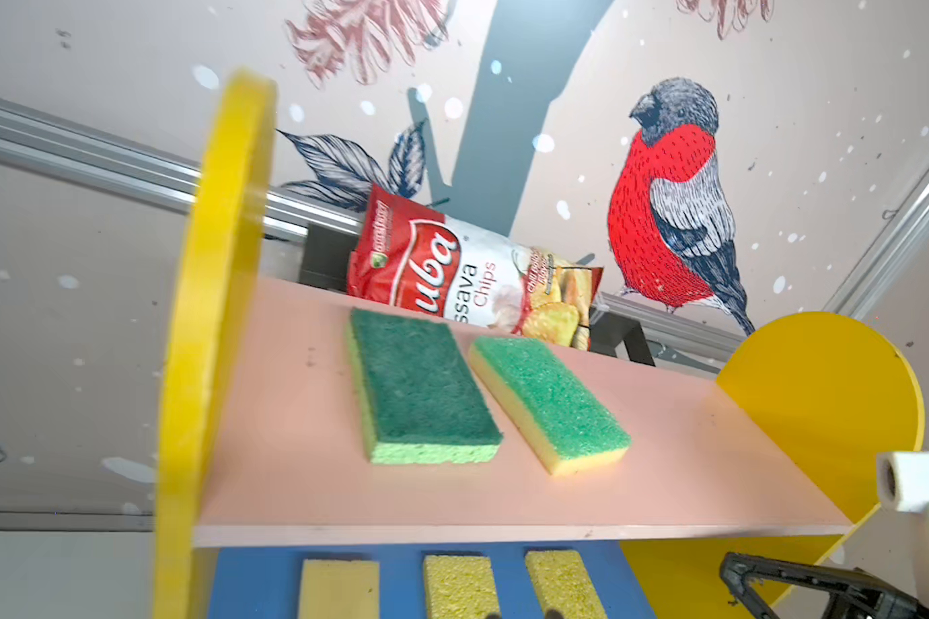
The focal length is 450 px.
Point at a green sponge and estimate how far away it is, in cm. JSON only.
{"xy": [426, 418], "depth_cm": 24.2}
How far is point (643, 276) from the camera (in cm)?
63.7
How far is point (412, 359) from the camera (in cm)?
28.1
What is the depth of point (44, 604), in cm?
46.1
